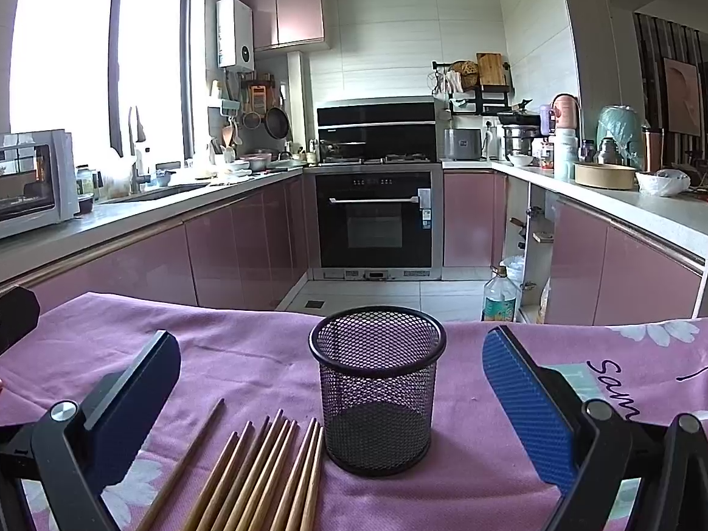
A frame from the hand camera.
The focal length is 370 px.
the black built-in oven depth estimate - 2.38 m.
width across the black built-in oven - 0.74 m.
